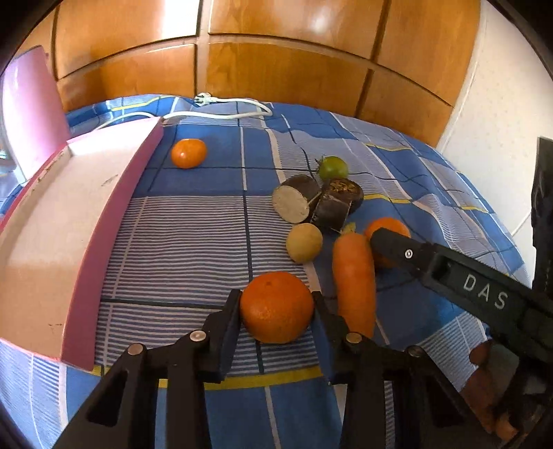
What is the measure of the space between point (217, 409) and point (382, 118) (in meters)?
0.65

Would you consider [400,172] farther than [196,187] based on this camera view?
Yes

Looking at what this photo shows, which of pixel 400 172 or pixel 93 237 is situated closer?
pixel 93 237

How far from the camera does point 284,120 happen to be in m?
0.32

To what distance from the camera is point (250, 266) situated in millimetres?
139

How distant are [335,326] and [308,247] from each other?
63 mm

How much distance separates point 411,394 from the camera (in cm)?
4.5

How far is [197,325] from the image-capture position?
10.6cm

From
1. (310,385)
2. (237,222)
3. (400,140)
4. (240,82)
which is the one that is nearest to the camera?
(310,385)

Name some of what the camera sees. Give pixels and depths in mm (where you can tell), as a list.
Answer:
- carrot [354,280]: 120 mm
- beige round fruit [304,242]: 139 mm
- white cable [222,116]
- green fruit [333,166]: 206 mm
- pink kettle [31,104]
- pink tray [62,221]

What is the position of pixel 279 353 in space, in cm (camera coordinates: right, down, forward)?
(0.2, 6.1, 10.4)

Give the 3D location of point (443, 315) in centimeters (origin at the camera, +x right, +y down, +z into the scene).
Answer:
(13.6, 6.1, 12.3)

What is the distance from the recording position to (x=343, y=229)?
6.41 inches

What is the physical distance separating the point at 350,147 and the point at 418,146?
28.2 cm

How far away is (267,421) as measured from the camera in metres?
0.08

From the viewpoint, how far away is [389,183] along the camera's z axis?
0.25 metres

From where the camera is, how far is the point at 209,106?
316 mm

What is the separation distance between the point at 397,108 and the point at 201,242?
608mm
